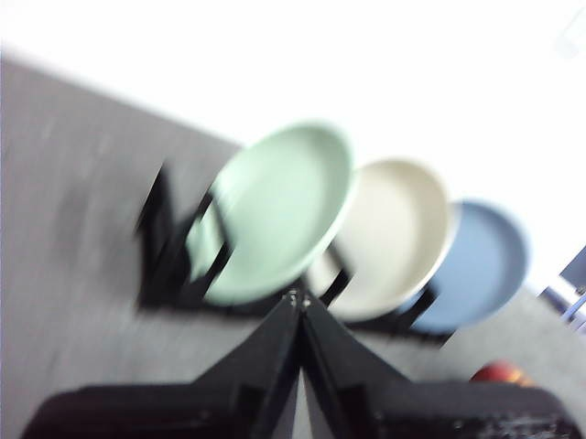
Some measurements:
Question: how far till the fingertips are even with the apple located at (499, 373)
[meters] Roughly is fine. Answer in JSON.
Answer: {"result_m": 0.24}

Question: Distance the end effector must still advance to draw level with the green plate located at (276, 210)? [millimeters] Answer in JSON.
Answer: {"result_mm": 275}

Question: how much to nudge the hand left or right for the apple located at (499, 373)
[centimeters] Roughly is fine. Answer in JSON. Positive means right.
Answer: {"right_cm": 21}

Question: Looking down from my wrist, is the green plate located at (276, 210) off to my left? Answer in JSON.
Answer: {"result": true}

